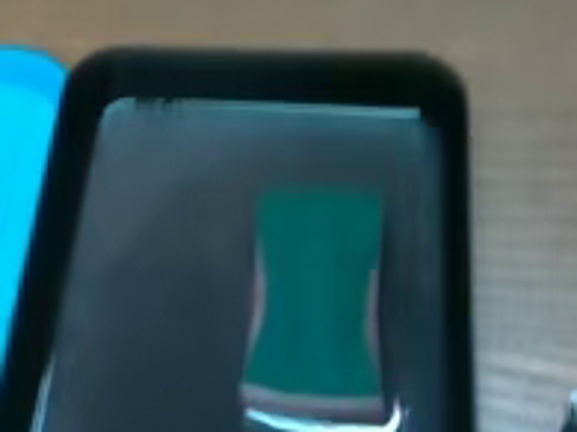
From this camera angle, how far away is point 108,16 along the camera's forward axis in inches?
20.46

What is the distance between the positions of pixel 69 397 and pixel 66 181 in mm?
101

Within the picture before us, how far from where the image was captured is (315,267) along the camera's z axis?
1.371 feet

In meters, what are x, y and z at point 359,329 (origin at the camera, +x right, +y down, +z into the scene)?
(0.026, 0.044, 0.406)

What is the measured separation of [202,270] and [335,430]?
90 millimetres

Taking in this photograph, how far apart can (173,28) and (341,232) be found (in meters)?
0.163

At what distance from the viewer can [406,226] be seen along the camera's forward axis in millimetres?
454

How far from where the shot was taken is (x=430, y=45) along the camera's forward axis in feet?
1.638

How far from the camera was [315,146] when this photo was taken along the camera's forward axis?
0.474 m

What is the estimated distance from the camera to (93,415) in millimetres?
421

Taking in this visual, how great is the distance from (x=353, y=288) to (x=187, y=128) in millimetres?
125

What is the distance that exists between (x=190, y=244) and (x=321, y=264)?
0.069m

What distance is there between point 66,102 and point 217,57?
7.6 centimetres

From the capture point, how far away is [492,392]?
0.424m

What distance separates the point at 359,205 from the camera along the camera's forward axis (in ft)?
1.410

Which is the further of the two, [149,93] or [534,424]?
[149,93]

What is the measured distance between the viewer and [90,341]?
17.15 inches

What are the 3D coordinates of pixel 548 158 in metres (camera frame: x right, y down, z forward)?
(0.115, -0.028, 0.468)

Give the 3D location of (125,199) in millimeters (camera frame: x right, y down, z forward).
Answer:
(-79, -8, 466)
